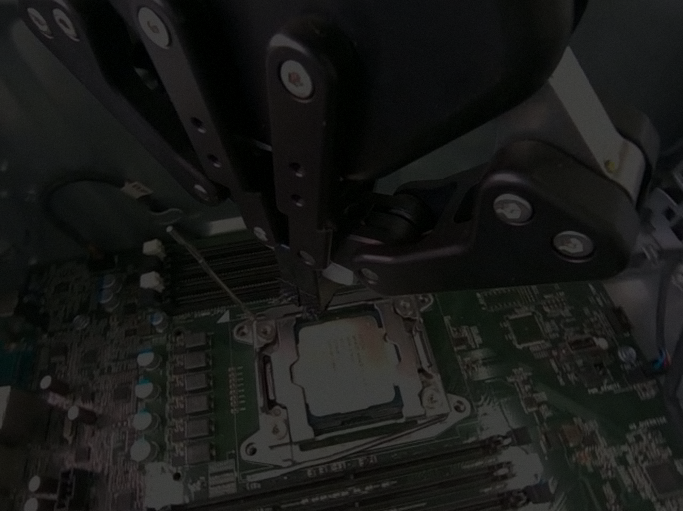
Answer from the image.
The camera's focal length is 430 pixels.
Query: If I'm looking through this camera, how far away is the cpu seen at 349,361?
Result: About 195 mm
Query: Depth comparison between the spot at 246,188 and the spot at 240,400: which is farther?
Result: The spot at 240,400
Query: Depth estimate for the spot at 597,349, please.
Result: About 192 mm
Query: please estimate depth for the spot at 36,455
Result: About 182 mm
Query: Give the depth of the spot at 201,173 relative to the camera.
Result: About 108 mm
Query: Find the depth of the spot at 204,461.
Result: About 177 mm
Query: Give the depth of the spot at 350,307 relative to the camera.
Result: About 212 mm
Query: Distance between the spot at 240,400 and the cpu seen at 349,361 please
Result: About 53 mm
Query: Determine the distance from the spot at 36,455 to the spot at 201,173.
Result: About 163 mm
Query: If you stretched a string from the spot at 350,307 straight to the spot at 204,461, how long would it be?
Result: About 94 mm
